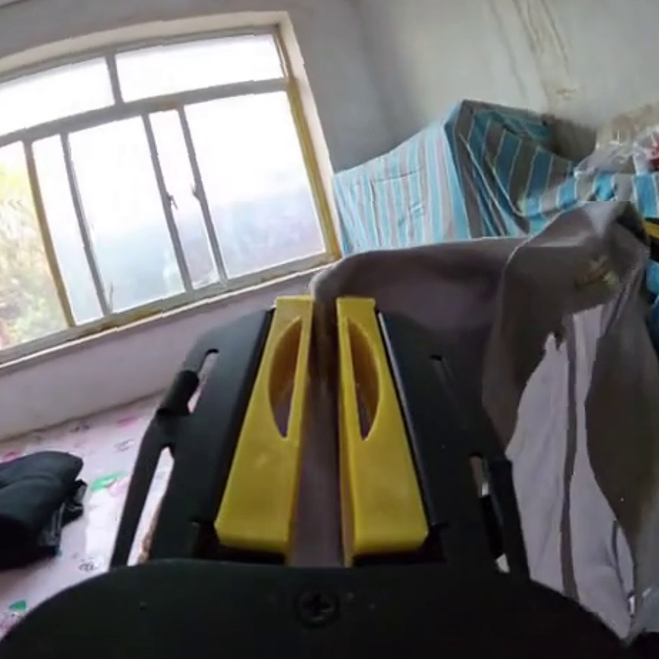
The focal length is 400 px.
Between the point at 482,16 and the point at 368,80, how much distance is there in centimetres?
104.4

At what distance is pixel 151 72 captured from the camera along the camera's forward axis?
2210 millimetres

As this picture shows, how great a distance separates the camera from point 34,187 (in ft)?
6.674

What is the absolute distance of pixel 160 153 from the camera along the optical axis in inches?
91.86

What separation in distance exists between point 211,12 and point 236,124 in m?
0.832

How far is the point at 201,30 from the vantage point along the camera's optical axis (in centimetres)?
225.6

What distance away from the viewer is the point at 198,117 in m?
2.403

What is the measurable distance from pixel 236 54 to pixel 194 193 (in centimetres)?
108.9

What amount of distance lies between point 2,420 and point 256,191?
2.245m

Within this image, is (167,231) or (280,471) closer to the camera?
(280,471)

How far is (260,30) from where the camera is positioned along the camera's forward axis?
241.8cm

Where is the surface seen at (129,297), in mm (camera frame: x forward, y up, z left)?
(2377, 197, 1282)

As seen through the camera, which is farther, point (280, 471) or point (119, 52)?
point (119, 52)

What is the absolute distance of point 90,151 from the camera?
2.153 metres

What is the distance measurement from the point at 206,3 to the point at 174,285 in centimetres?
197.0

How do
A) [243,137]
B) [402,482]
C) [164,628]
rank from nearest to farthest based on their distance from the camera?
[164,628], [402,482], [243,137]

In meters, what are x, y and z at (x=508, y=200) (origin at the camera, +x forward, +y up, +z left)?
(1.443, 0.496, -0.707)

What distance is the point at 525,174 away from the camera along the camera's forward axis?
4.716 ft

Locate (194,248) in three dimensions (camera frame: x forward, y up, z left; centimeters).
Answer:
(251.1, 52.5, 88.4)

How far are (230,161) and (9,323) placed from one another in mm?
1828

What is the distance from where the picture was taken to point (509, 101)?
6.248 feet

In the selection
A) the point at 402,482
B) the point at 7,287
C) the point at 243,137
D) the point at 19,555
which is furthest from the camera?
the point at 243,137
